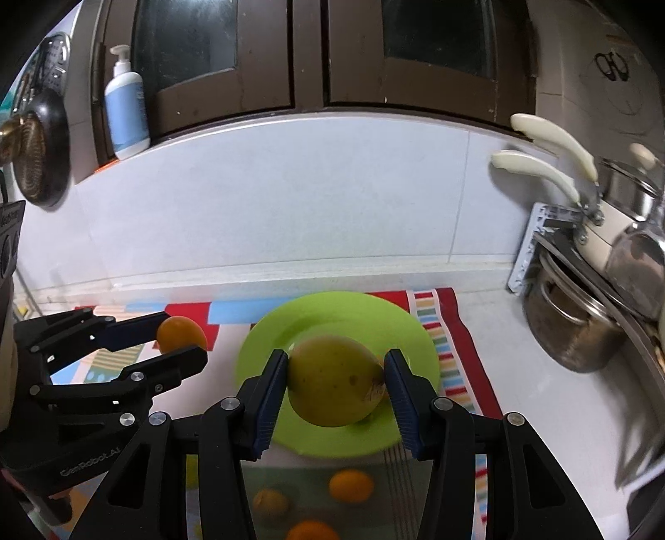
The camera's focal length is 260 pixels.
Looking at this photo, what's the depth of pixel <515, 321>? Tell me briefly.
Roughly 320 mm from the viewpoint.
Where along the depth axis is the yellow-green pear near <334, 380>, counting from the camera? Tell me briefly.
Close to 106 mm.
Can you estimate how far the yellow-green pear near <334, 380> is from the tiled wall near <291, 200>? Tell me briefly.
243 mm
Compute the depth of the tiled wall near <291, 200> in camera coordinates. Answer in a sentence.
It's roughly 294 mm from the lens.
